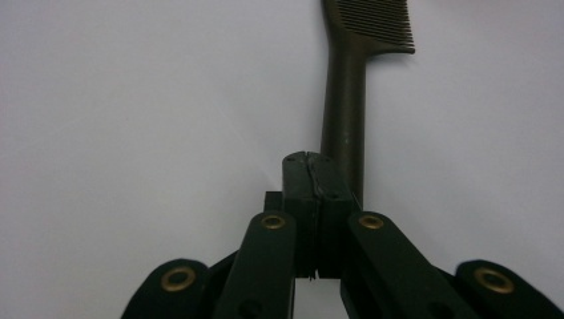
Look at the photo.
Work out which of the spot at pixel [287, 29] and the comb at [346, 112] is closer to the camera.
the comb at [346, 112]
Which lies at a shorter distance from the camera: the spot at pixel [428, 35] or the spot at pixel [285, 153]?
the spot at pixel [285, 153]
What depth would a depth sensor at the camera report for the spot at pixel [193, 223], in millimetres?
125 millimetres
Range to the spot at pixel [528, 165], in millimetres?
134 millimetres
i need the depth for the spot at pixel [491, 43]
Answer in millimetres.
160 millimetres
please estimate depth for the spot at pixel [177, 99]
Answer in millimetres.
148 millimetres
